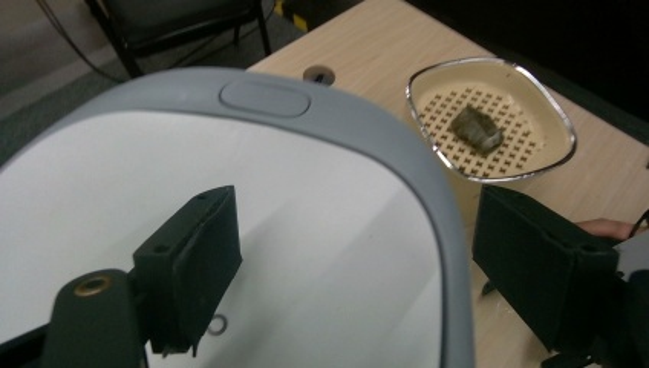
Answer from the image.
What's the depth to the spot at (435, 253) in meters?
0.121 m
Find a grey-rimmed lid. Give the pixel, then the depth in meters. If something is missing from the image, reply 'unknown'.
(305, 193), 0.132 m
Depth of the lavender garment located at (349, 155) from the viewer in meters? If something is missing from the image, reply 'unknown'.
unknown
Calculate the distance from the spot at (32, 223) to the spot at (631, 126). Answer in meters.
1.680 m
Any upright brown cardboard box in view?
no
